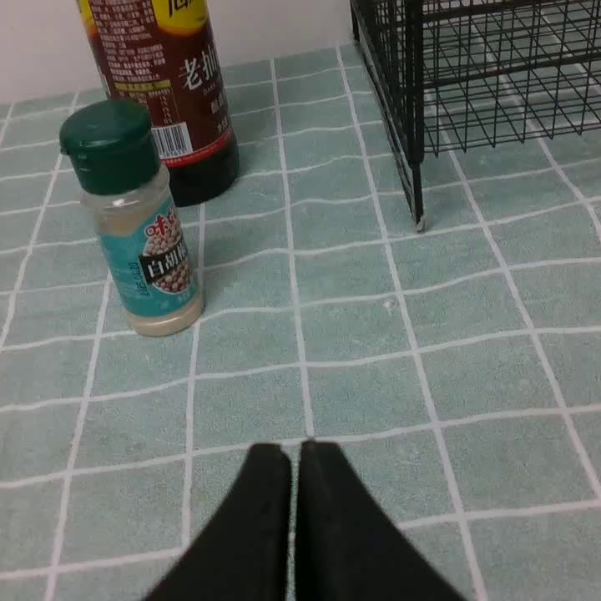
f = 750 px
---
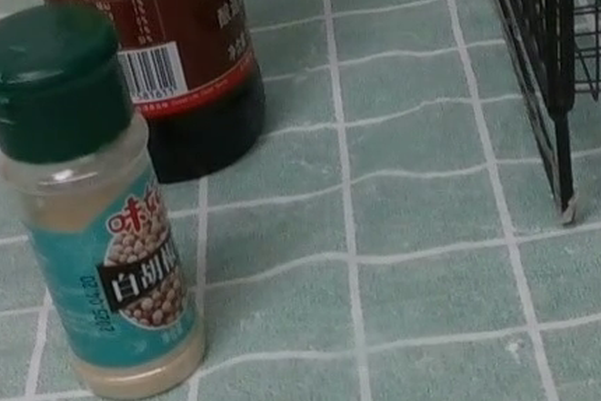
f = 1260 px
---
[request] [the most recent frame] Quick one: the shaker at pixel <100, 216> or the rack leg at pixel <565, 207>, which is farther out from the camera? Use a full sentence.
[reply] Measured from the camera, the farther of the rack leg at pixel <565, 207> and the shaker at pixel <100, 216> is the rack leg.
